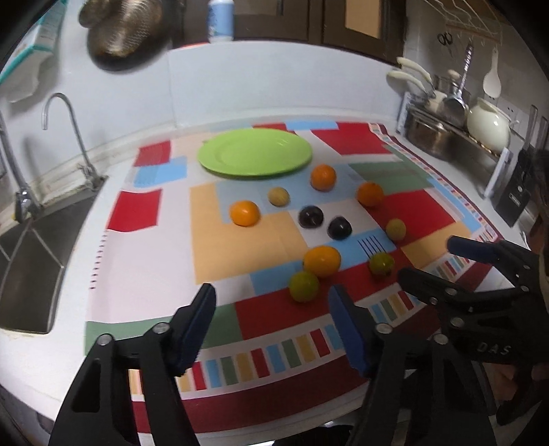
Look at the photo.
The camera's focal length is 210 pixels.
**Question:** Answer right or left: where is the green plate at x=246, y=152 relative to the large orange at x=370, y=196 in the photo?
**Answer:** Left.

**Question:** which direction in depth does the large orange at x=370, y=196 travel to get to the green plate at x=246, y=152: farther from the camera or closer to it?
**Answer:** Farther.

**Question:** Direction in the image for moving the large orange at x=370, y=196 to the green fruit at x=304, y=282? Answer up or down.
**Answer:** Down.

**Question:** If a person carried the green plate at x=246, y=152 to the green fruit at x=304, y=282, would they be moving it farther from the camera or closer to the camera?
**Answer:** Closer.

**Question:** From this view, does the green fruit at x=304, y=282 appear narrower than 10 millimetres?
**Answer:** No.

**Question:** Judging by the image, which way, down or up, should the green plate at x=246, y=152 go to reach the green fruit at x=304, y=282?
**Answer:** Down.

